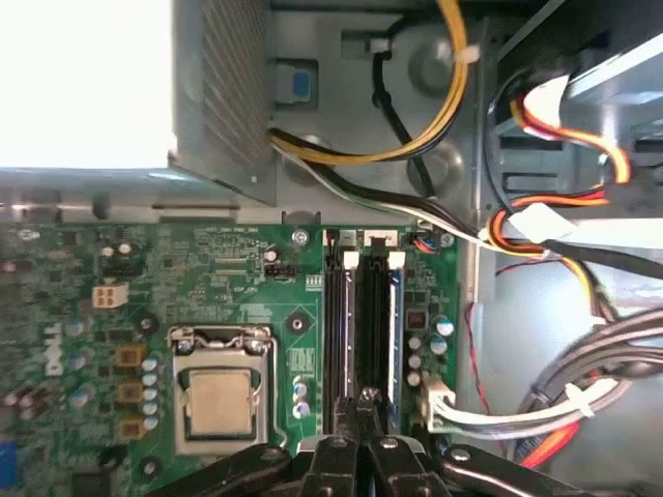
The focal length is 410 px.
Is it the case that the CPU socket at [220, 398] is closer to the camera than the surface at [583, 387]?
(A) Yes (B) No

(B)

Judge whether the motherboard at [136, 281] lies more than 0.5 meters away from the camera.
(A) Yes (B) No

(B)

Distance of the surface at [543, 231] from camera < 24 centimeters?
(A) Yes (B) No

(A)

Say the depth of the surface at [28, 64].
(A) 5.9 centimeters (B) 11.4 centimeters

(A)

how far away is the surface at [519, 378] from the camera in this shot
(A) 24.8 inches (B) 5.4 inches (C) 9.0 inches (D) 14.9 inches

(C)

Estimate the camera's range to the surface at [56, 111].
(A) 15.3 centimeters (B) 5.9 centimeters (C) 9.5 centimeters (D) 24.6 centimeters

(B)

